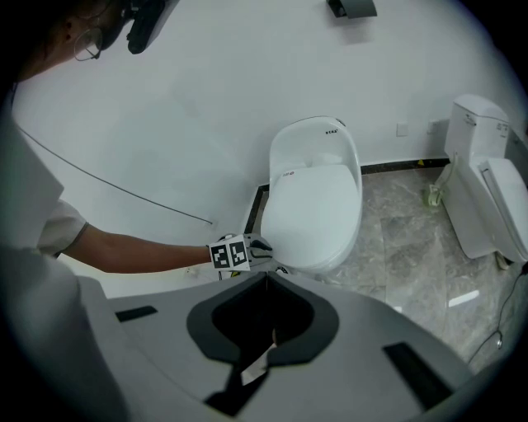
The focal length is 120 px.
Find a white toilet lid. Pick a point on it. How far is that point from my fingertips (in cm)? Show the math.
Where the fingertips would meet: pixel (258, 269), depth ≈ 10.7 cm
White toilet lid: pixel (318, 215), depth ≈ 42.0 cm
Forward = object depth − fingertip depth = 42.0 − 10.7 = 31.3 cm
Right of the fingertips ≈ 18.7 cm
Down from the fingertips ≈ -3.6 cm
Straight-line distance = √(forward² + right² + down²) = √(31.3² + 18.7² + (-3.6)²) = 36.6 cm
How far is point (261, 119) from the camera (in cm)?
69.2
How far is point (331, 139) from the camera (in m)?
0.432
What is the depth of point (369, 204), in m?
0.716
